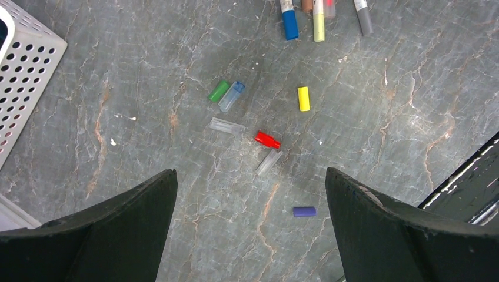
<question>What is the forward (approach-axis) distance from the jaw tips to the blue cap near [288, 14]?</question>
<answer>0.225 m</answer>
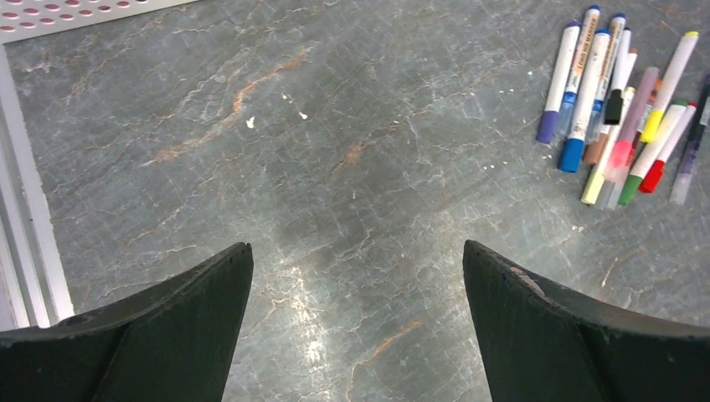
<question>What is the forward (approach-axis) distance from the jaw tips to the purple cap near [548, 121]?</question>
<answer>0.198 m</answer>
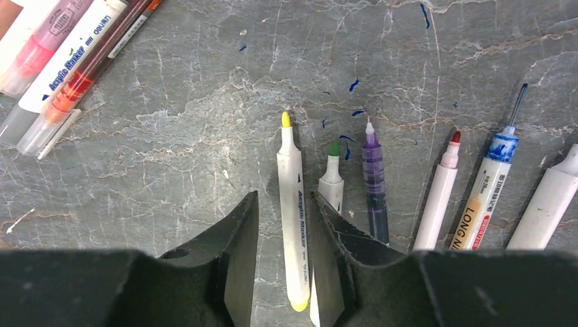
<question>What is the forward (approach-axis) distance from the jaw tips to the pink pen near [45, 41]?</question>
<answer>0.066 m</answer>
